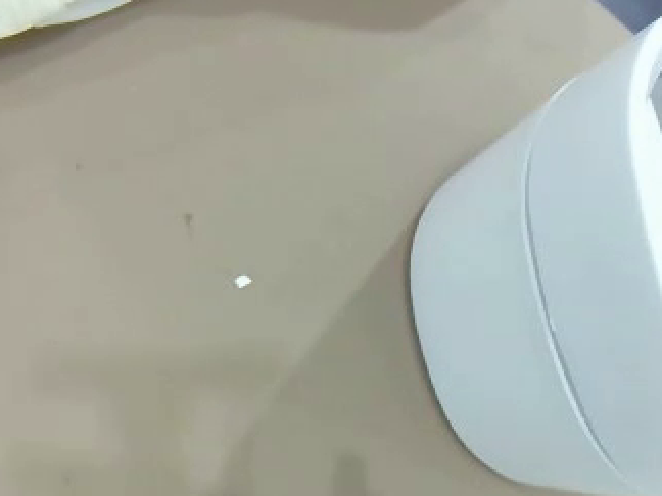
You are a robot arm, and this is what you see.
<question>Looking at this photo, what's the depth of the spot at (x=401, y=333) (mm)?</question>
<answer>Roughly 265 mm</answer>
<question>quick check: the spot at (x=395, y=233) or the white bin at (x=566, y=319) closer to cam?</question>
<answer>The white bin at (x=566, y=319)</answer>
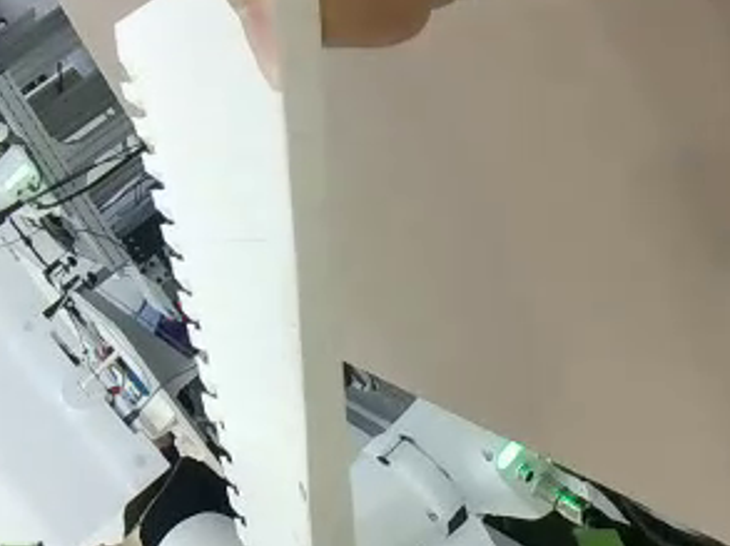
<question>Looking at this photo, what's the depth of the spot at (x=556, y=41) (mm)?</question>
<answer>Roughly 314 mm</answer>
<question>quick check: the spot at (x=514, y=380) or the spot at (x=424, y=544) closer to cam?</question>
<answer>The spot at (x=514, y=380)</answer>
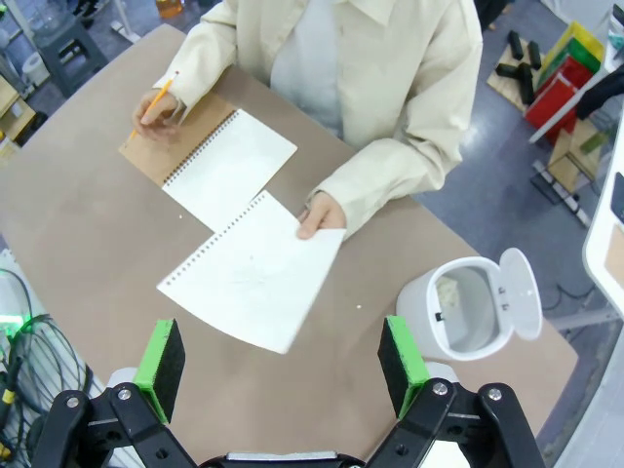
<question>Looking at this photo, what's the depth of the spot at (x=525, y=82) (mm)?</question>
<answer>Roughly 1781 mm</answer>
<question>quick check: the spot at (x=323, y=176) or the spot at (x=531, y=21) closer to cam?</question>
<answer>The spot at (x=323, y=176)</answer>
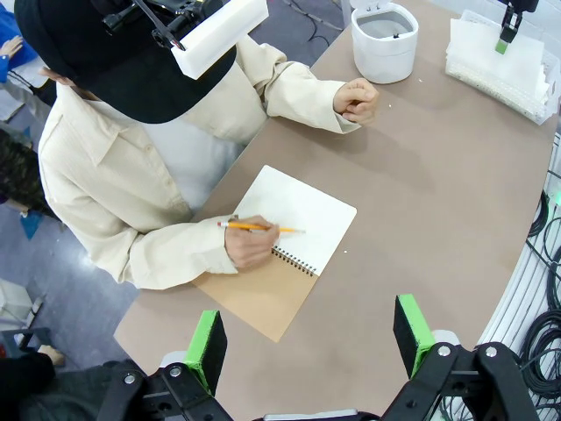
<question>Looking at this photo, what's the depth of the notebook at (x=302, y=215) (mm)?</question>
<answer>Roughly 592 mm</answer>
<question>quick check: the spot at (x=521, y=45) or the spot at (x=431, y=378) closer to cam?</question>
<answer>The spot at (x=431, y=378)</answer>
